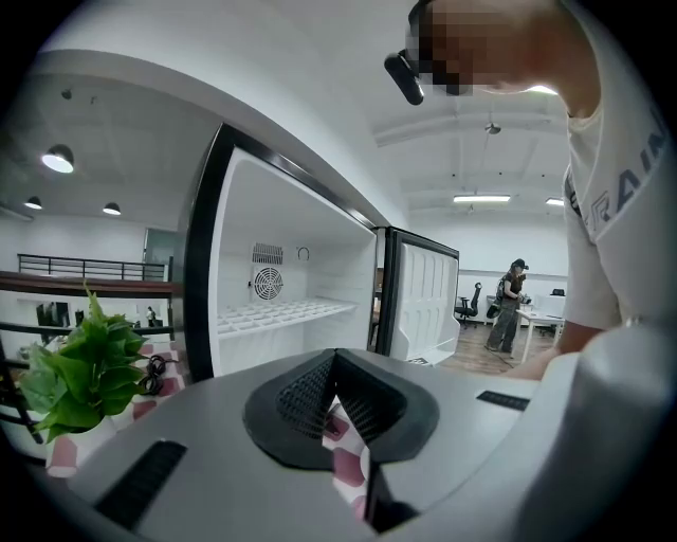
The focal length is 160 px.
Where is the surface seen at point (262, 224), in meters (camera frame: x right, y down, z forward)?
(-0.159, -0.107, 0.332)

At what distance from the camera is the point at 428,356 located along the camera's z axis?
1.604 ft

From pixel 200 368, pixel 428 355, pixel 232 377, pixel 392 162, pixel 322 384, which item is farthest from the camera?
pixel 392 162

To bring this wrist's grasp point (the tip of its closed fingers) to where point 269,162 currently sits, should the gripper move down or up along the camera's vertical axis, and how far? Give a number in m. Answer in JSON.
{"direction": "up", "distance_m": 0.176}

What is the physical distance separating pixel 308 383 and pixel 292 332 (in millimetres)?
434

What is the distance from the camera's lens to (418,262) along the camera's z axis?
1.505 ft

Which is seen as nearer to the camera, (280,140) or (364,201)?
(280,140)

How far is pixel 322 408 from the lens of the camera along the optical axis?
84mm

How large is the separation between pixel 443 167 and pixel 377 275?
3.751m

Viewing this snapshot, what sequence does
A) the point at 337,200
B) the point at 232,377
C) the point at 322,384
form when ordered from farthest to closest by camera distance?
1. the point at 337,200
2. the point at 322,384
3. the point at 232,377

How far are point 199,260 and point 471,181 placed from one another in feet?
15.133

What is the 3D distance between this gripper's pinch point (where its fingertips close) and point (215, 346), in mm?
119

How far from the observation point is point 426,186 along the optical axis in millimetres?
3216

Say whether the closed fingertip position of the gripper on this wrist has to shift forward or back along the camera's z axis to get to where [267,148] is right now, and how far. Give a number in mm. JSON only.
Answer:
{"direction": "forward", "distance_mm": 34}

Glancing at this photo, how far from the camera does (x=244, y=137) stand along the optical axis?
12.1 cm

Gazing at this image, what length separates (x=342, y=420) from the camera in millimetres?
305

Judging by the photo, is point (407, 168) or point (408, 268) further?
point (407, 168)

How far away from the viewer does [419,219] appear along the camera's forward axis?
167.18 inches

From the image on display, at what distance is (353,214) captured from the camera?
0.312m

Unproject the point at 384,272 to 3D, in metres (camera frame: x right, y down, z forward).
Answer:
(0.131, 0.000, 0.406)

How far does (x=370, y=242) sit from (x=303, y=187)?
0.270 m

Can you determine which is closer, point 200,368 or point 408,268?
point 200,368

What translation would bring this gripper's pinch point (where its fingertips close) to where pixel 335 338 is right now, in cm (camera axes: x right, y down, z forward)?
(-0.3, 14.7, 35.8)

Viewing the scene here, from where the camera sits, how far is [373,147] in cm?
221.9

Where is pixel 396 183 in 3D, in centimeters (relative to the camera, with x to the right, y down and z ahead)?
(136.9, -197.7, 315.1)

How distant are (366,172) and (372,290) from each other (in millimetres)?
2236

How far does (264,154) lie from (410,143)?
10.807 feet
